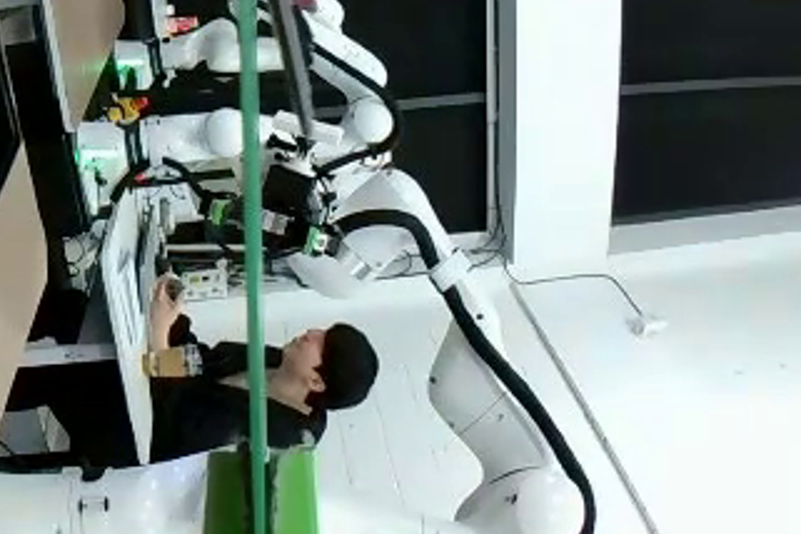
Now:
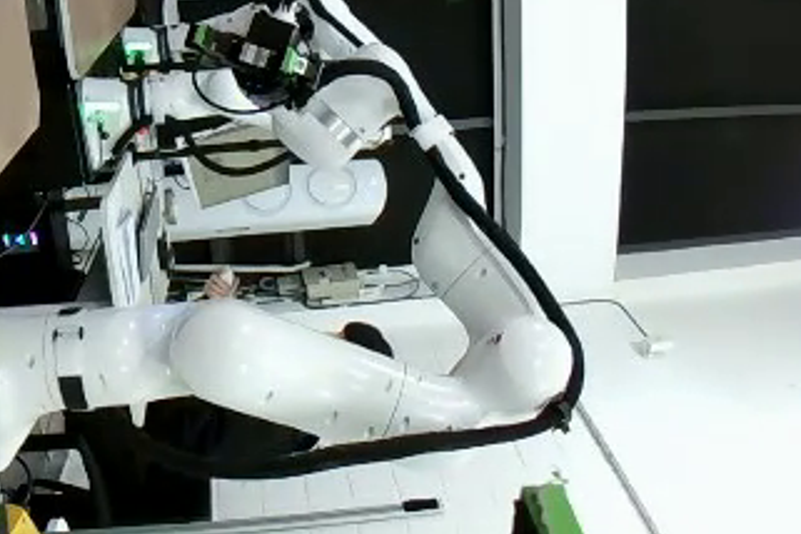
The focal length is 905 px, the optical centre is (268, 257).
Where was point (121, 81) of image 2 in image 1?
[117, 125]
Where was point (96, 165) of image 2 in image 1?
[94, 211]
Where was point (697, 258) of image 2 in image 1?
[690, 229]
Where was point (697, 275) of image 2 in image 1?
[690, 247]
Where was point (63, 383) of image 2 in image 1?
out of view
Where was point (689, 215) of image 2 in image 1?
[683, 187]
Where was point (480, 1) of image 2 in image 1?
out of view
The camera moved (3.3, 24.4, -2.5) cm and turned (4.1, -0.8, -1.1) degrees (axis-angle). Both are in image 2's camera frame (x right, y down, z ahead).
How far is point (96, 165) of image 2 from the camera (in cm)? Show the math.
In image 1: (94, 211)
Lens distortion: small
Without the rotation = (94, 211) rotated by (-4.1, 0.8, 1.1) degrees = (108, 273)
Parallax in y = 273 - 165 = 108 px
Pixels from centre = 273 - 257 = 16 px
Depth = (focal length * move down - pixels from centre * move ahead) / parallax = (905 * 24.4 - 16 * (-2.5)) / 108 = (22082 - (-40)) / 108 = 22122 / 108 = 204.8 cm
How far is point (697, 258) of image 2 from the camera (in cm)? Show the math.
In image 1: (690, 229)
Lens distortion: too large to triangulate
Estimated depth: about 517.7 cm
